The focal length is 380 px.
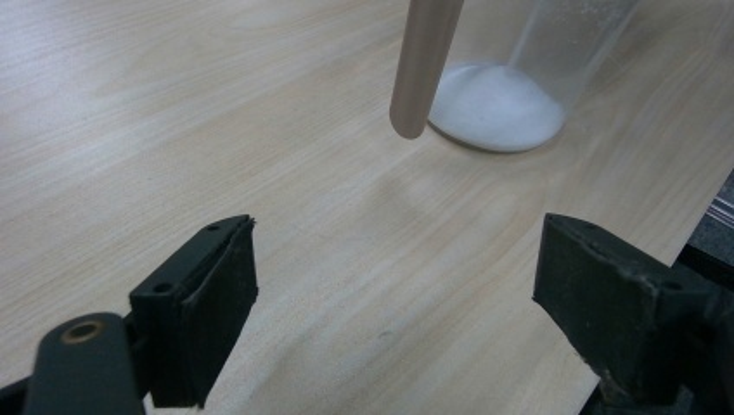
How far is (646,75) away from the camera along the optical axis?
236mm

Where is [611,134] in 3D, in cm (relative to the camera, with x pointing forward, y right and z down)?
(20.0, 13.1, -4.0)

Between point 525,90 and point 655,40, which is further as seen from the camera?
point 655,40

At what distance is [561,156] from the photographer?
0.19m

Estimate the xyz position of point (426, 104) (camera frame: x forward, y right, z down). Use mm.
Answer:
(142, 22, -39)

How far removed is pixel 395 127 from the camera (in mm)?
155

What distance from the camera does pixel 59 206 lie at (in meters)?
0.15

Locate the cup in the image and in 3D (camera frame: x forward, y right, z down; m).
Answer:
(556,52), at (0.142, 0.072, -0.059)

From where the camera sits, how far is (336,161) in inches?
6.86

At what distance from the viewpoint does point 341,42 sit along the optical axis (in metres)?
0.23

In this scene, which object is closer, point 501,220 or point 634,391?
point 634,391

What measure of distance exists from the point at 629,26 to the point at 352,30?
7.97 inches

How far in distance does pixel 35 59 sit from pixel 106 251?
142 millimetres

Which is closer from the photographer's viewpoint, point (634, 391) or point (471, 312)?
point (634, 391)

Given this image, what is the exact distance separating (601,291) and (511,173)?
0.11 meters

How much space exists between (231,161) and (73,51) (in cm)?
13.0

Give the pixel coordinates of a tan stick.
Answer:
[419,64]

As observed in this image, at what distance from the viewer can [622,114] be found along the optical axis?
0.21 metres

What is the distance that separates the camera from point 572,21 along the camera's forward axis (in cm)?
13.1
